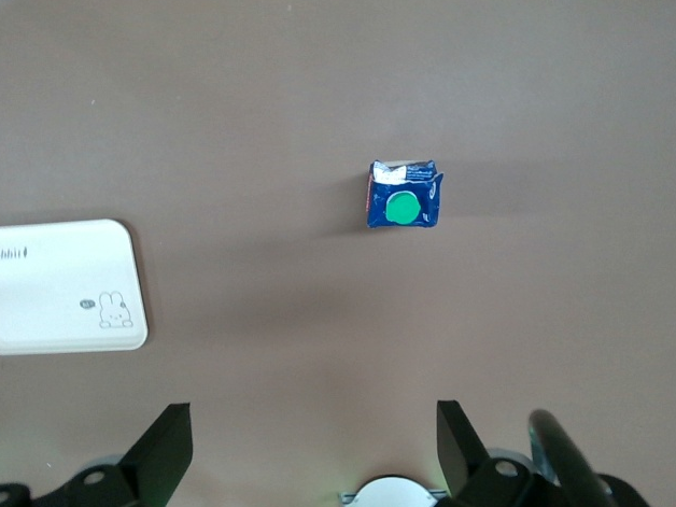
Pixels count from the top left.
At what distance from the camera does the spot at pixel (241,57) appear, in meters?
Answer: 0.59 m
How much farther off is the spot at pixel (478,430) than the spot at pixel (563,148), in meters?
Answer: 0.10 m
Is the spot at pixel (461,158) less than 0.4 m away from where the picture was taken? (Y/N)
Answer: N
